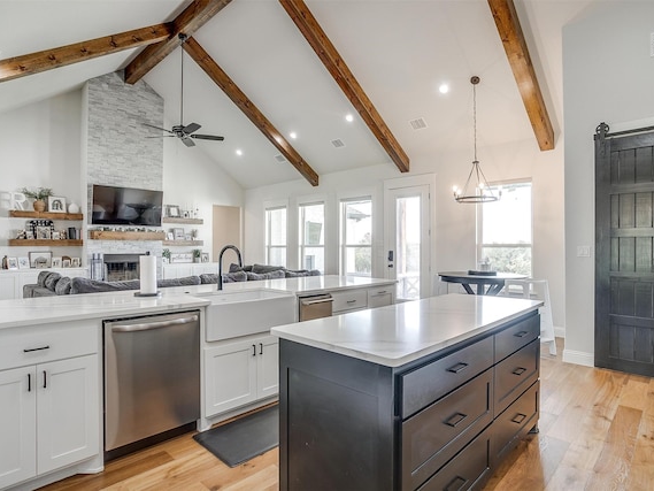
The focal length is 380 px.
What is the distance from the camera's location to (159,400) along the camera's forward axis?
2.42 meters

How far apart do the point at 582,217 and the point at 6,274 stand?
8347 millimetres

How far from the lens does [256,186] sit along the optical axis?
10.0 meters

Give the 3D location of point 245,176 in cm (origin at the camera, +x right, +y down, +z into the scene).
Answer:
(-209, -176, 979)

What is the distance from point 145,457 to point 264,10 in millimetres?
5345

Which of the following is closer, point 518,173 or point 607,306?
point 607,306

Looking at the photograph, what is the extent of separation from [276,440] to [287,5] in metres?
4.90

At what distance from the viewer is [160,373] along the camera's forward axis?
7.92ft

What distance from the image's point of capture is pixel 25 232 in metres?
6.79

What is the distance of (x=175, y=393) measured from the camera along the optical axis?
2.49 m

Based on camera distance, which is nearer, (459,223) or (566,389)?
(566,389)

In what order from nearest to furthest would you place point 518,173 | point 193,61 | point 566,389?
point 566,389, point 518,173, point 193,61

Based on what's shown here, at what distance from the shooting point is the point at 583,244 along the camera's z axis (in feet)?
13.2

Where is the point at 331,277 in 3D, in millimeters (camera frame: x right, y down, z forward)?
(55, 383, 4539)

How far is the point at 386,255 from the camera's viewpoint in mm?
7241

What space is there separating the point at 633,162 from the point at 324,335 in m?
3.80

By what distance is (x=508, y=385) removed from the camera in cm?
207

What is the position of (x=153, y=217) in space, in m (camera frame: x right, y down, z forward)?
(-3.60, -0.57, 7.94)

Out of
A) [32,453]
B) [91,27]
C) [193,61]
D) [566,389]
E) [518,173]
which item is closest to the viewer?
[32,453]

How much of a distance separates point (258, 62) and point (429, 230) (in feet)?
13.0

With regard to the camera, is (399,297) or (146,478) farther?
(399,297)

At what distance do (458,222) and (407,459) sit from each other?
17.3 ft

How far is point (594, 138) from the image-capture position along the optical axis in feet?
12.8
